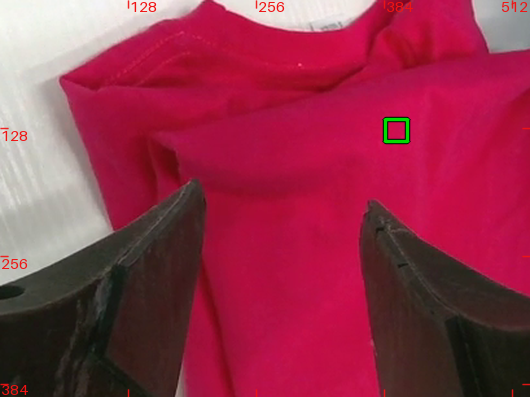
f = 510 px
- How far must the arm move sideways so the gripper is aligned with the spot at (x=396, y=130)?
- Right: 0.053 m.
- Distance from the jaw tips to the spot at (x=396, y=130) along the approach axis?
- About 0.076 m.
